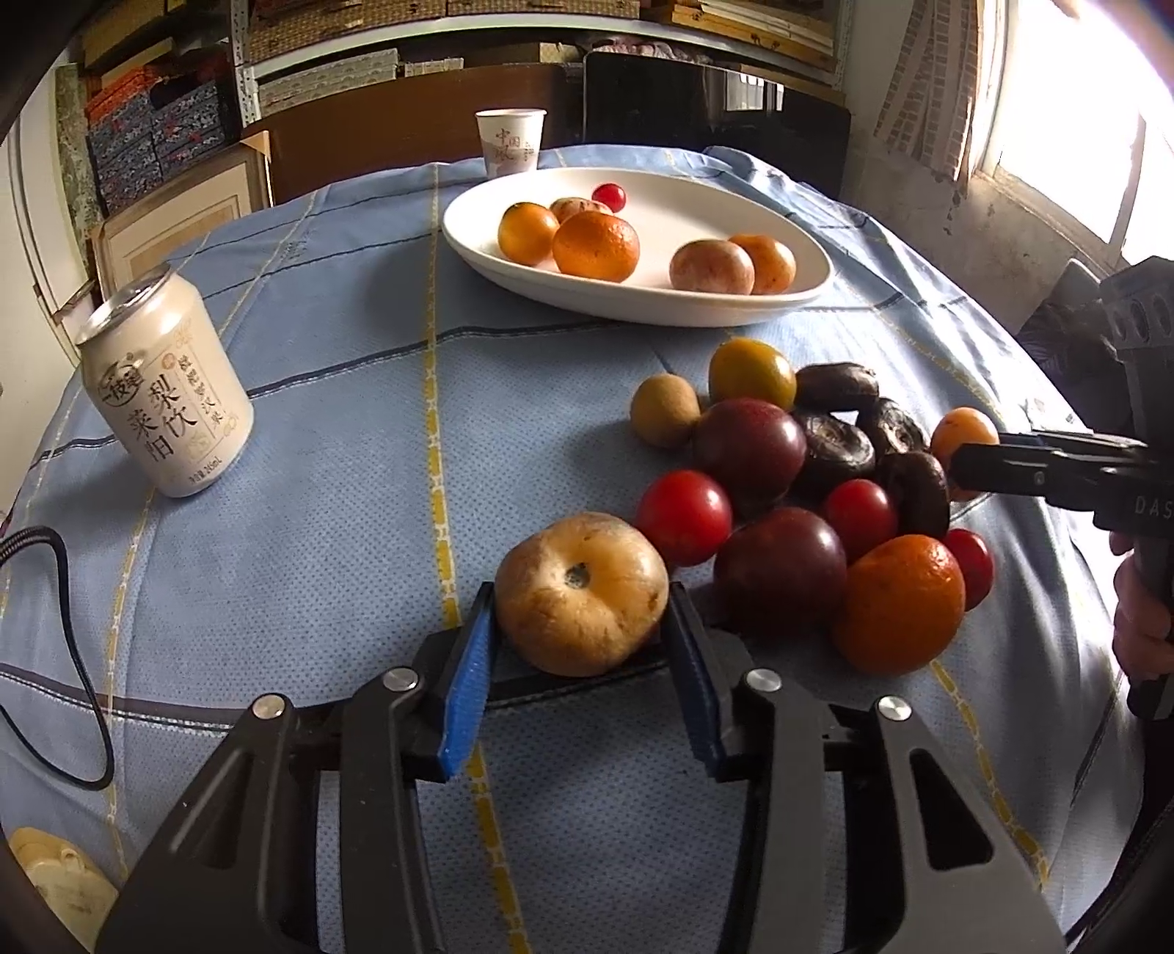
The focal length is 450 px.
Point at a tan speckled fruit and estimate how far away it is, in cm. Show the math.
Location: (580, 602)
Edge pixels: (511, 641), (656, 550)
Apparent span = √((656 - 511)² + (641 - 550)²) = 171 px
Physical span ≈ 4.1 cm
Depth = focal length · physical span / apparent span = 450 · 4.1 / 171 = 10.8 cm
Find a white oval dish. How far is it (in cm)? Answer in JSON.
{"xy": [734, 197], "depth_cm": 31.1}
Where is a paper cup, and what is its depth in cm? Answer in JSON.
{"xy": [511, 141], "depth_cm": 35.4}
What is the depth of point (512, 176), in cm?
29.8
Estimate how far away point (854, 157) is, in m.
1.078
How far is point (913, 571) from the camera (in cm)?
9.7
